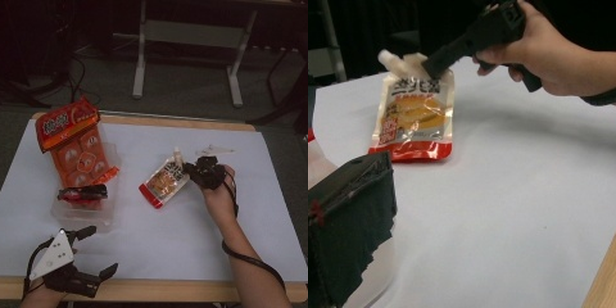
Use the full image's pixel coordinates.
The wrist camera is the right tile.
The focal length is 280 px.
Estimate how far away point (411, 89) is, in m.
0.36
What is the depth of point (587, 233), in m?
0.24
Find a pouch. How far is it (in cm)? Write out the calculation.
Position in the image: (416, 118)
Edges: (378, 104), (451, 112)
Apparent size = √((451 - 378)² + (112 - 104)²) = 73 px
True size ≈ 9.4 cm
Depth = focal length · true size / apparent size = 280 · 9.4 / 73 = 36.1 cm
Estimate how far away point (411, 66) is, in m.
0.36
